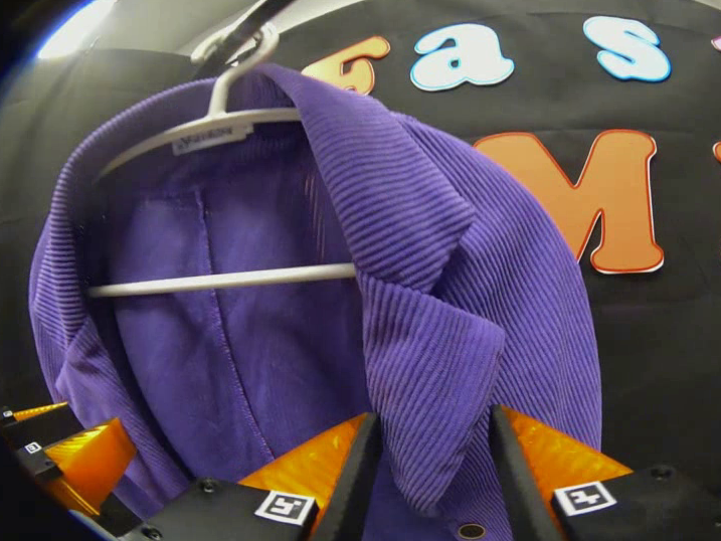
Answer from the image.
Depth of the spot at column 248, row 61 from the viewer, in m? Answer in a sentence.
In this image, the depth of the spot at column 248, row 61 is roughly 0.156 metres.
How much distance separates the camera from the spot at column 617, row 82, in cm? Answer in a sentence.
Along the camera's viewing axis, the spot at column 617, row 82 is 39.5 centimetres out.
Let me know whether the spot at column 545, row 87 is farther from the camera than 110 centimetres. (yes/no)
no
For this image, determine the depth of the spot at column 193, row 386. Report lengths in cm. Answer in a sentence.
Measured from the camera, the spot at column 193, row 386 is 19.2 centimetres away.
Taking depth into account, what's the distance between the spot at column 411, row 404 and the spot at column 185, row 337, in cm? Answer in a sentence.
The straight-line distance between the spot at column 411, row 404 and the spot at column 185, row 337 is 15.7 centimetres.
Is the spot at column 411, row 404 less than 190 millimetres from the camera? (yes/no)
yes
